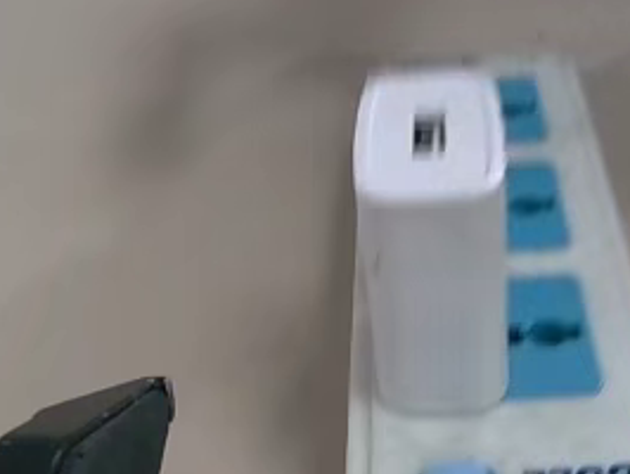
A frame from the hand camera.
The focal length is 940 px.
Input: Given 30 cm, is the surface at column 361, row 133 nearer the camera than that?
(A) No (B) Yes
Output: B
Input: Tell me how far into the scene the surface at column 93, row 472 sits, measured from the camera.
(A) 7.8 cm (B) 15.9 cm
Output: A
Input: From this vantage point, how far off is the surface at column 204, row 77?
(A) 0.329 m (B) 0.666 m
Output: A
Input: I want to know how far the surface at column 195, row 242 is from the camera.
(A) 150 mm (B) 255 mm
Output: B
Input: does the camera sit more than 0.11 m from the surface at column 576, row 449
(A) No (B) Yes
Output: B
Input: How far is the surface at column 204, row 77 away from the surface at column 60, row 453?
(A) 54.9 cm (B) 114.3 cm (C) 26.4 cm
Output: C
